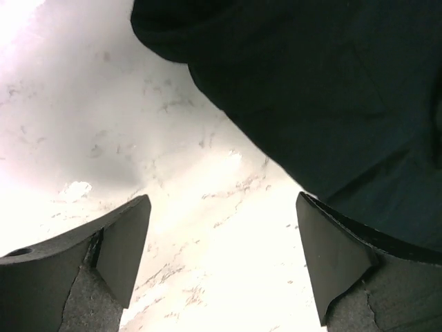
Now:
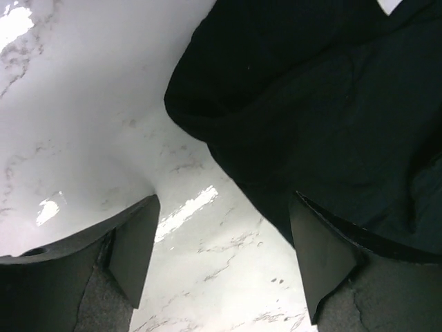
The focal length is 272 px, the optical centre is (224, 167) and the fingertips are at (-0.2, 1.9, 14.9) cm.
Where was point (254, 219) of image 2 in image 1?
[259, 159]
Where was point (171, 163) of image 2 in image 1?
[157, 101]
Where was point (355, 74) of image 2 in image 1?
out of view
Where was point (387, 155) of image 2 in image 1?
[404, 79]
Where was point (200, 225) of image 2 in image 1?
[200, 168]
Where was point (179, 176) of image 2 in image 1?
[169, 115]
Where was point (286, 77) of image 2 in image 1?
out of view
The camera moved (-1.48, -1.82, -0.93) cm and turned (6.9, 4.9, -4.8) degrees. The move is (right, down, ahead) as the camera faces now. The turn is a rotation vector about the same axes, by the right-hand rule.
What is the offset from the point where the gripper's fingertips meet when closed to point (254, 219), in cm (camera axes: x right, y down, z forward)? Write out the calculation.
In image 1: (259, 159)
Lens distortion: small
Corrected for the turn = (259, 159) rotated by (-6.9, -4.9, 4.8) degrees = (235, 194)
Disparity in y = 194 - 219 = -25 px
Pixels from centre = 194 - 167 = 27 px
Depth = (focal length * move down - pixels from centre * move ahead) / disparity = (272 * (-1.82) - 27 * (-0.93)) / (-25) = (-495.04 - (-25.11)) / (-25) = -469.93 / (-25) = 18.8 cm
Right of the camera = (x - centre x) * depth / focal length = (254 - 224) * 18.8 / 272 = 2.1 cm
Down from the camera = (y - centre y) * depth / focal length = (219 - 167) * 18.8 / 272 = 3.6 cm
From the fingertips = (right, down, depth) - fingertips = (2.1, 3.6, 18.8) - (-0.2, 1.9, 14.9) = (2.3, 1.7, 3.9) cm
Is that point where the fingertips would close? no
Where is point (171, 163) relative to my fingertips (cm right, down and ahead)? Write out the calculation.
In image 1: (157, 101)
Lens distortion: small
Corrected for the turn = (157, 101) rotated by (-6.9, -4.9, 4.8) degrees = (138, 127)
Disparity in y = 127 - 163 = -36 px
Pixels from centre = 127 - 167 = -40 px
Depth = (focal length * move down - pixels from centre * move ahead) / disparity = (272 * (-1.82) - (-40) * (-0.93)) / (-36) = (-495.04 - 37.2) / (-36) = -532.24 / (-36) = 14.8 cm
Right of the camera = (x - centre x) * depth / focal length = (171 - 224) * 14.8 / 272 = -2.9 cm
Down from the camera = (y - centre y) * depth / focal length = (163 - 167) * 14.8 / 272 = -0.2 cm
From the fingertips = (right, down, depth) - fingertips = (-2.9, -0.2, 14.8) - (-0.2, 1.9, 14.9) = (-2.7, -2.1, -0.1) cm
Is that point where the fingertips would close? no
